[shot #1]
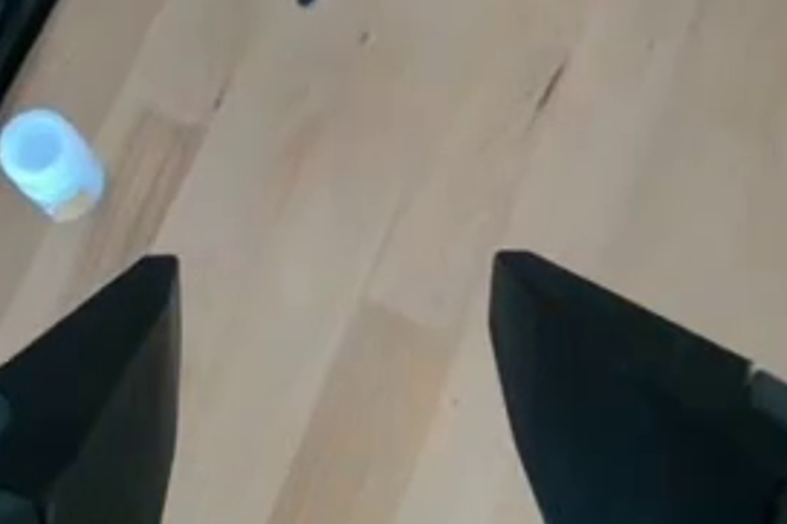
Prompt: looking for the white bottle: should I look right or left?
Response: left

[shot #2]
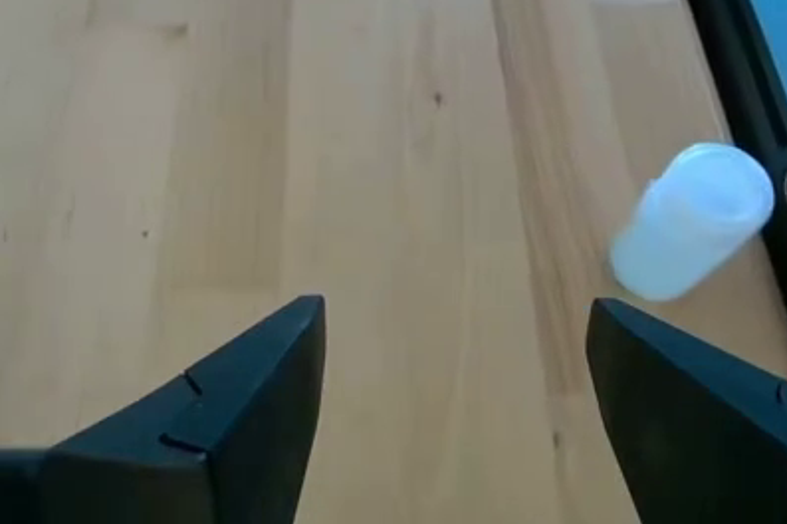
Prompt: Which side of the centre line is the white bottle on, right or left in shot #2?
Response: right

